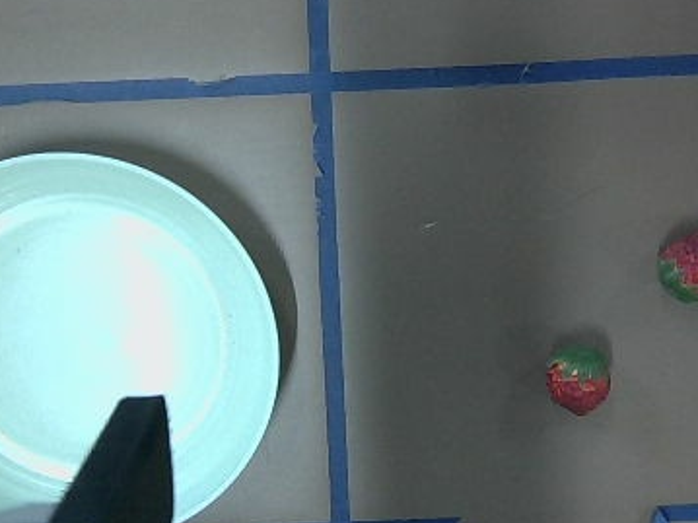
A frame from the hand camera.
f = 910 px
If I'm looking through this camera, how far away is the surface at (306, 401)? Roughly is fine. Reply in plain English. Looking through the camera, the surface at (306, 401) is about 47 centimeters away.
how far away is the surface at (640, 312) from the camera in this shot
Roughly is fine. Reply in plain English. The surface at (640, 312) appears at a camera distance of 46 centimeters.
depth of the surface at (405, 220)
Roughly is fine. Reply in plain English. The camera sees the surface at (405, 220) at a depth of 45 centimeters.
How far away does the surface at (170, 292) sit from the point where this was shot? Roughly is fine. Reply in plain English. Seen from the camera, the surface at (170, 292) lies at a depth of 45 centimeters.
Distance of the surface at (137, 391) from the lens? Roughly is fine. Reply in plain English. Measured from the camera, the surface at (137, 391) is 47 centimeters away.
How far from the surface at (640, 312) is the surface at (137, 96)? Roughly is fine. Reply in plain English. The direct distance between the surface at (137, 96) and the surface at (640, 312) works out to 27 centimeters.
